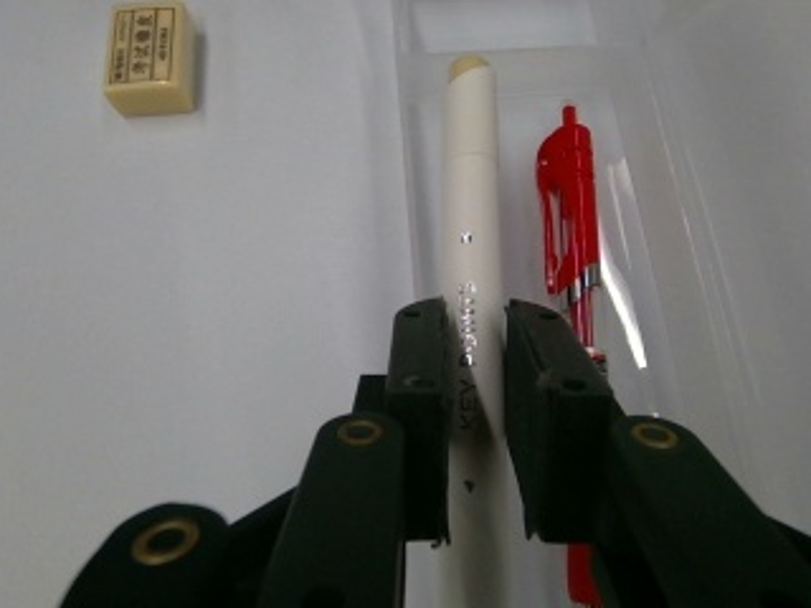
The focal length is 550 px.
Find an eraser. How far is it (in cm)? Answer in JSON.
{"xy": [150, 69], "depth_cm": 16.1}
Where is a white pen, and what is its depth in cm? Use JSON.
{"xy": [475, 558], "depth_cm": 8.7}
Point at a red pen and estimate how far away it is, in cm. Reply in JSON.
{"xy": [563, 155], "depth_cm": 15.5}
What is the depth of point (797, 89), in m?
0.177
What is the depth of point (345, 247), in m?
0.158
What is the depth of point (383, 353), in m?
0.149
